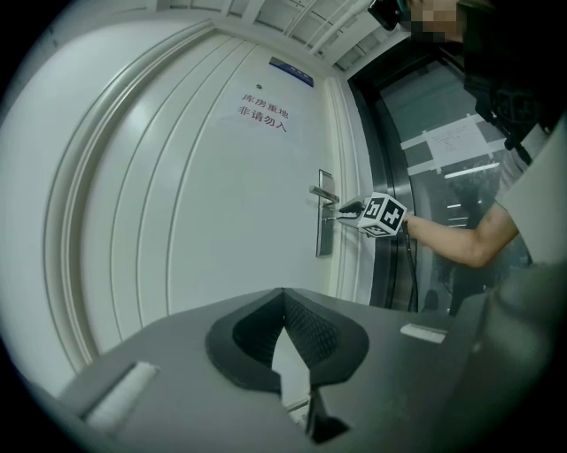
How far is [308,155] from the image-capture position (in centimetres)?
47.3

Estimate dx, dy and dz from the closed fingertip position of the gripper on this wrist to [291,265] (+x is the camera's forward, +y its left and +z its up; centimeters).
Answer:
(29.1, -1.9, -8.0)

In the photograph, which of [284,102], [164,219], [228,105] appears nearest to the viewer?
[164,219]

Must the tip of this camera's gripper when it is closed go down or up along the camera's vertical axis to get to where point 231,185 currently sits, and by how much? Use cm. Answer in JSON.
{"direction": "up", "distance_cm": 15.4}

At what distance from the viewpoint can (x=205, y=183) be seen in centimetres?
30.5

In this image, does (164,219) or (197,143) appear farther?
(197,143)

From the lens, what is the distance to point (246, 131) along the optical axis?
364mm

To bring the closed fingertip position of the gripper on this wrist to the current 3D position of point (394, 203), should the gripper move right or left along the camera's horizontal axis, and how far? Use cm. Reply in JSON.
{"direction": "right", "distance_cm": 22.4}

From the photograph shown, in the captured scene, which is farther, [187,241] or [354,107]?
[354,107]

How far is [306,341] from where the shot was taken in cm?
7.2

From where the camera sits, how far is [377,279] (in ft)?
1.802

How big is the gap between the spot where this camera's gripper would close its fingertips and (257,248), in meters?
0.260

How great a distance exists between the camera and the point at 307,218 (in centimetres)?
44.6

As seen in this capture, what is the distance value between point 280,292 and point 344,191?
0.510 m

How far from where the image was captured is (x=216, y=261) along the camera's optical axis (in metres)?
0.304

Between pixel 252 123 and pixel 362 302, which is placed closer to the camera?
pixel 252 123

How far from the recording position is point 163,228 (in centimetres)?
25.1

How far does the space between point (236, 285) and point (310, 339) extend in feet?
0.989

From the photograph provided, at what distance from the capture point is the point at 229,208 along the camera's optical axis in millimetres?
330

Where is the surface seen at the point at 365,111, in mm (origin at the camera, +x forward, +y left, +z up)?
(686, -583, 797)

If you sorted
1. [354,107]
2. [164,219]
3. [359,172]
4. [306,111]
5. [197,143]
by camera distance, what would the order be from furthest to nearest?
[354,107]
[359,172]
[306,111]
[197,143]
[164,219]

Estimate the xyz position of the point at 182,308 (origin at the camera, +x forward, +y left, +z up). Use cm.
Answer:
(24.8, 25.0, -21.2)

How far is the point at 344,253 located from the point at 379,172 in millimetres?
517

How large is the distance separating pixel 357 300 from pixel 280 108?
864 mm

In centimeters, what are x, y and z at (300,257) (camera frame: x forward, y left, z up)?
(41.9, -5.7, -11.0)

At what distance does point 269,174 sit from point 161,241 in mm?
341

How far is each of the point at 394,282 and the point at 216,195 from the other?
0.883 m
